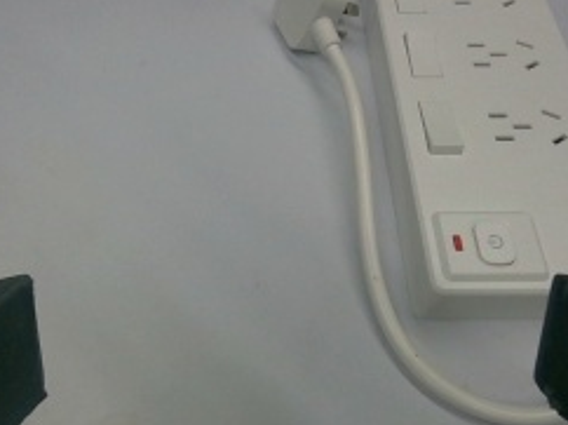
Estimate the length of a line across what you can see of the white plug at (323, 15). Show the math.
True size ≈ 4.3 cm
Endpoints: (275, 15), (357, 15)
Size in pixels = 357 − 275 = 82 px
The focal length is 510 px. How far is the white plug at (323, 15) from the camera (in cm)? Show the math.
Distance = focal length × true size ÷ size in pixels = 510 × 4.3 ÷ 82 = 26.7 cm
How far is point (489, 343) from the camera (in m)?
0.197
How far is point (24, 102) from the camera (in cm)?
26.1
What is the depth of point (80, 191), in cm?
23.4
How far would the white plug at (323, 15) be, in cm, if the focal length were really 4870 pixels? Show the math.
Distance = focal length × true size ÷ size in pixels = 4870 × 4.3 ÷ 82 = 255.4 cm
